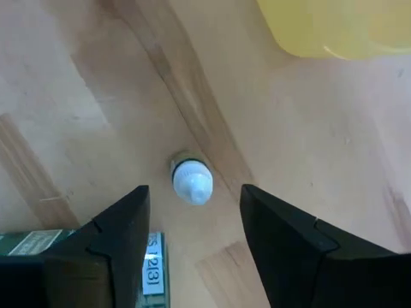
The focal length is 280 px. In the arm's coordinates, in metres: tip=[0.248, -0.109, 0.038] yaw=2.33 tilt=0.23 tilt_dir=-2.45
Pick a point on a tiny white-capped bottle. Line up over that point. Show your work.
Tiny white-capped bottle: at (191, 181)
Where the gripper would land: (199, 196)
Offset right in the image ≈ -0.003 m
Offset up in the image ≈ 0.006 m
Image right, in the arm's axes = (cos(yaw), sin(yaw)) = (cos(2.33), sin(2.33)) = (-0.688, 0.725)
Image up, in the arm's axes = (-sin(yaw), cos(yaw)) = (-0.725, -0.688)
Move = offset right · image right + offset up · image up = -0.003 · (-0.688, 0.725) + 0.006 · (-0.725, -0.688) = (-0.002, -0.006) m
Goal = tip + move = (0.248, -0.109) + (-0.002, -0.006) = (0.246, -0.115) m
Length of the move = √((-0.002)² + (-0.006)²) = 0.006 m
Lined up before moving (within 0.02 m)? 0.006 < 0.02, so yes
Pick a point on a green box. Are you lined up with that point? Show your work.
Green box: at (32, 244)
Where the gripper would land: (199, 196)
Offset right in the image ≈ -0.082 m
Offset up in the image ≈ -0.031 m
Image right, in the arm's axes = (cos(yaw), sin(yaw)) = (cos(2.33), sin(2.33)) = (-0.688, 0.725)
Image up, in the arm's axes = (-sin(yaw), cos(yaw)) = (-0.725, -0.688)
Move = offset right · image right + offset up · image up = -0.082 · (-0.688, 0.725) + (-0.031) · (-0.725, -0.688) = (0.079, -0.038) m
Goal = tip + move = (0.248, -0.109) + (0.079, -0.038) = (0.327, -0.147) m
Length of the move = √(0.079² + (-0.038)²) = 0.088 m
Lined up (within 0.02 m)? 0.088 ≥ 0.02, so no
